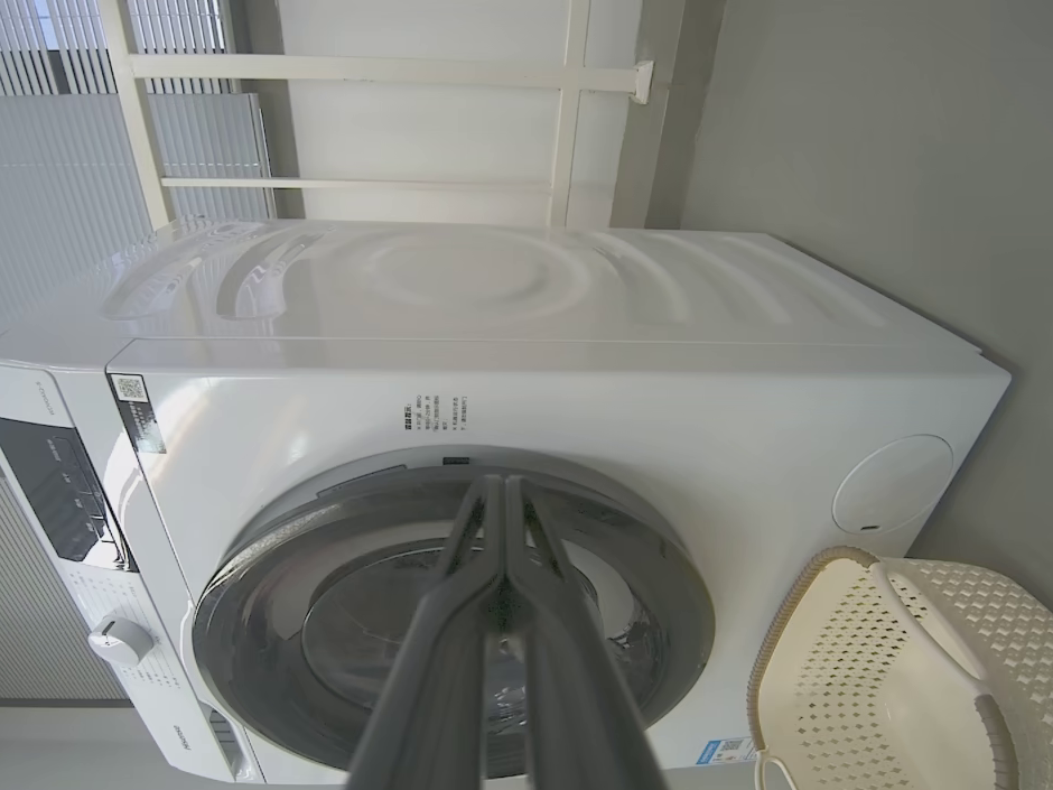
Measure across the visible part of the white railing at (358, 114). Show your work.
Physical size ≈ 79.4 cm
Endpoints: (123, 114), (577, 114)
Apparent size = 577 - 123 = 454 px
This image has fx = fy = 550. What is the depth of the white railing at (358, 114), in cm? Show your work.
Depth = focal length * physical size / apparent size = 550 * 79.4 / 454 = 96.2 cm
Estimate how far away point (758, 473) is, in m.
0.428
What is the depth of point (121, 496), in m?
0.422
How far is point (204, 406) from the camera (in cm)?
37.9
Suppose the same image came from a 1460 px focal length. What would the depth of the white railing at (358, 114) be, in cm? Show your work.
Depth = focal length * physical size / apparent size = 1460 * 79.4 / 454 = 255.3 cm
